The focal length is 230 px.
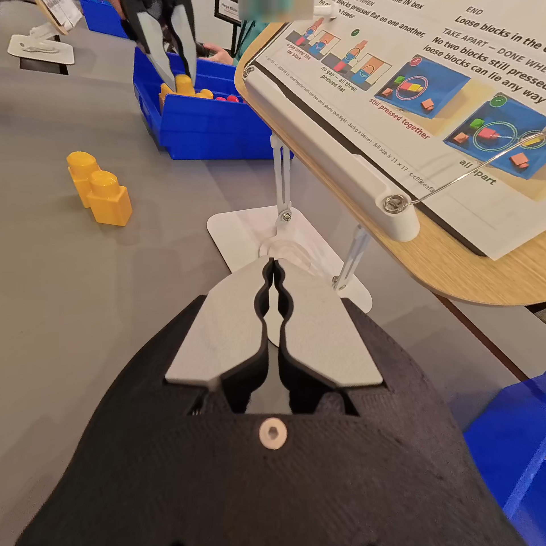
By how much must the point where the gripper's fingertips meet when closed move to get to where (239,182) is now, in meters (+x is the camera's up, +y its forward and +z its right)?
(0.157, 0.272, -0.061)

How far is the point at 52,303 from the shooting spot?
213mm

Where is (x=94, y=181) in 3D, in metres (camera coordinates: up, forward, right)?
(0.099, 0.246, -0.191)

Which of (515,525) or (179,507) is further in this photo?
(515,525)

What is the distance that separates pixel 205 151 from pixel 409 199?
0.401 metres

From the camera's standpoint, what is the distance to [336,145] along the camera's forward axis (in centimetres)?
14.6

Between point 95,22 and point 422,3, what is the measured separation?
154.6 cm

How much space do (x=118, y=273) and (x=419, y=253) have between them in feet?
0.911

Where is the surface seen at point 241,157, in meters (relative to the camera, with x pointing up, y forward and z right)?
(0.234, 0.464, -0.065)

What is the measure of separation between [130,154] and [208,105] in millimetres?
153

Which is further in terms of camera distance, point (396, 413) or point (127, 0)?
point (127, 0)

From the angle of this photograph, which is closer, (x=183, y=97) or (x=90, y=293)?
(x=90, y=293)

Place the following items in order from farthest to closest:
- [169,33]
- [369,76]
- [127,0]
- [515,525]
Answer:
1. [169,33]
2. [127,0]
3. [515,525]
4. [369,76]

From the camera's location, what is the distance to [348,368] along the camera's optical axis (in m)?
0.069

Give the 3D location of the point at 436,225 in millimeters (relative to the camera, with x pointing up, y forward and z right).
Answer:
(27, 130, 93)

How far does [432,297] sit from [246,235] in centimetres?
30.4

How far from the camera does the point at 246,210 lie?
0.368 meters

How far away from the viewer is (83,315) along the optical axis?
214mm

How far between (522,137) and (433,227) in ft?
0.205

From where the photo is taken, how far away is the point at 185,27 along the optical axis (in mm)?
347

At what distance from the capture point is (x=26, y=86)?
42.7 cm

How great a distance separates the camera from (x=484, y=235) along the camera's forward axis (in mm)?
119

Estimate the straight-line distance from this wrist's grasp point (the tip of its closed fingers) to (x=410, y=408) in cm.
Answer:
10.2

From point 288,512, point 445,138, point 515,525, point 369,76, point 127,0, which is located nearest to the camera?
point 288,512

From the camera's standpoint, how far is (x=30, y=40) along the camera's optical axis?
79.9cm

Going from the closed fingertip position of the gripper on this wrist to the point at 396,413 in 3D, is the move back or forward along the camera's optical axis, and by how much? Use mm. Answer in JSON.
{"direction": "back", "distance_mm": 87}

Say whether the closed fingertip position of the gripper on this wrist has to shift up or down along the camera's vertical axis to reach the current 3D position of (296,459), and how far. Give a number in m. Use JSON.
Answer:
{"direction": "down", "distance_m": 0.045}
